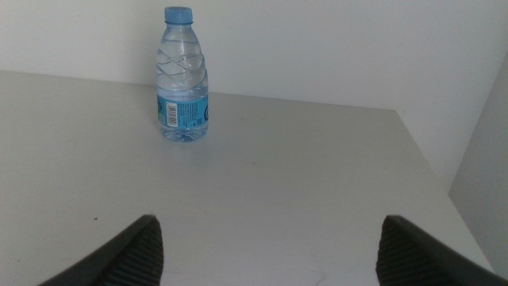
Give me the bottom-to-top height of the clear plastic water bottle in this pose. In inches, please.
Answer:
6.5
